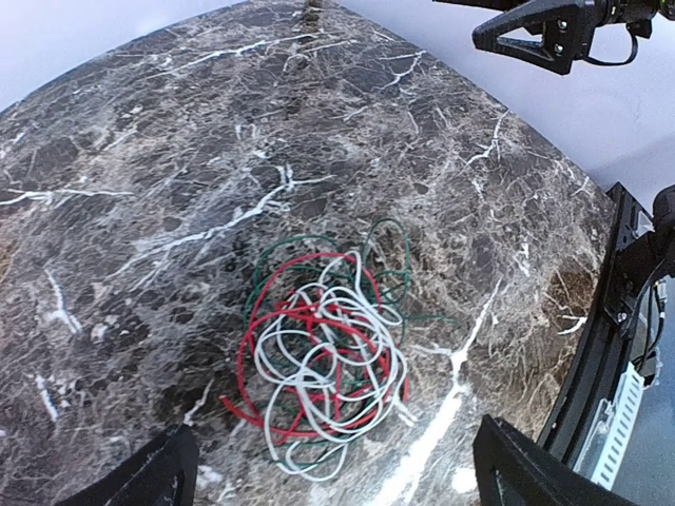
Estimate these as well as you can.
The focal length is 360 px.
Prompt: From the camera's point of view, is point column 423, row 273 or point column 407, row 132 farther away?
Response: Point column 407, row 132.

Prompt: Determine the additional camera distance of point column 123, row 46 over point column 88, row 455. Measure in m.
Response: Approx. 0.219 m.

Prompt: what is distance of point column 53, row 164 to the camera
Measure in m.
Response: Approx. 0.296 m.

Prompt: Distance of point column 347, row 469 from the lens, in m?
Response: Approx. 0.225 m.

Prompt: What depth does the camera see point column 147, row 424 at, in m?
Response: Approx. 0.213 m.

